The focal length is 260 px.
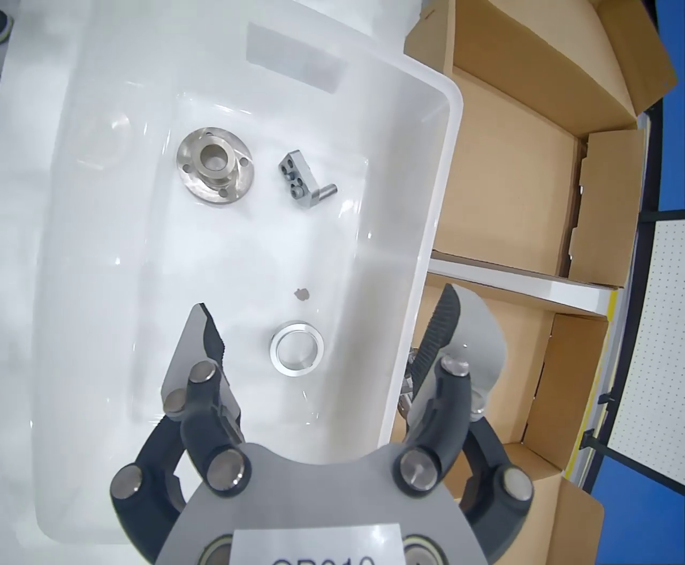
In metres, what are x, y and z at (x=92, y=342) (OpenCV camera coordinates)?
(-0.184, 0.048, 0.193)

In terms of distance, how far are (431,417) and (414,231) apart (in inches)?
5.04

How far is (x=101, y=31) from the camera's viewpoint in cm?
12.4

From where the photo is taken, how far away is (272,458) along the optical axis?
0.198 ft

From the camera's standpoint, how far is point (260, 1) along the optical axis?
0.119 metres

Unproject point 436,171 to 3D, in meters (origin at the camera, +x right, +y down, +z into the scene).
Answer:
(0.066, -0.069, 0.160)

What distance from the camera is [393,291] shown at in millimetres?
186

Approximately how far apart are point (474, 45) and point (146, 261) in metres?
0.360

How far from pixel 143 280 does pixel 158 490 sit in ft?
0.584

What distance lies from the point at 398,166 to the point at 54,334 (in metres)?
0.291

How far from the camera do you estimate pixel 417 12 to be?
9.99 inches

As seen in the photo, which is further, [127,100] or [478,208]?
[478,208]

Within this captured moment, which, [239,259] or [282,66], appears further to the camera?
[239,259]

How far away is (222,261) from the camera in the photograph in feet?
0.712

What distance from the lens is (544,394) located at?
1.106 feet

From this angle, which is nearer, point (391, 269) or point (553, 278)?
point (391, 269)

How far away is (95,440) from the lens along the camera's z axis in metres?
0.198
